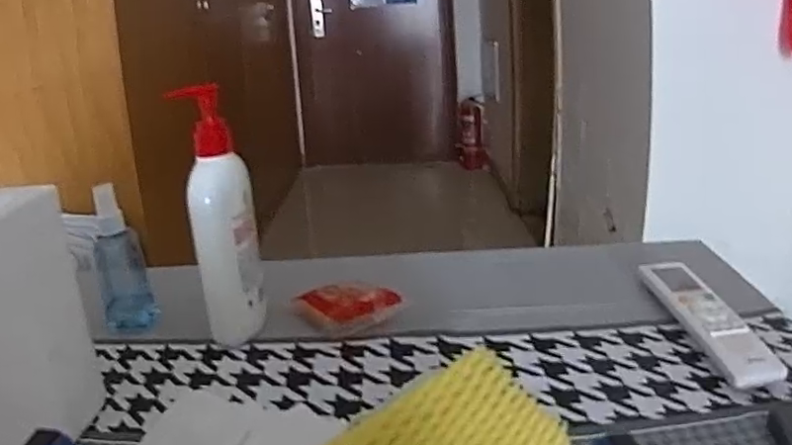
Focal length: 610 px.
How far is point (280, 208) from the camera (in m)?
3.282
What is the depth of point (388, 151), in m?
3.957
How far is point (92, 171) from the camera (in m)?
1.518
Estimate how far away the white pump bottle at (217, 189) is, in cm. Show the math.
Actual span ≈ 19.8 cm
Endpoints: (200, 84), (243, 342)
Span in pixels = sqrt((243 - 200)^2 + (342 - 84)^2) = 262 px
Distance = focal length * actual span / span in pixels = 610 * 19.8 / 262 = 46.1 cm
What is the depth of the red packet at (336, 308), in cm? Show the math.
Actual span ≈ 8.9 cm
Endpoints: (295, 311), (402, 304)
Span in pixels = sqrt((402 - 295)^2 + (311 - 304)^2) = 107 px
Distance = focal length * actual span / span in pixels = 610 * 8.9 / 107 = 50.7 cm
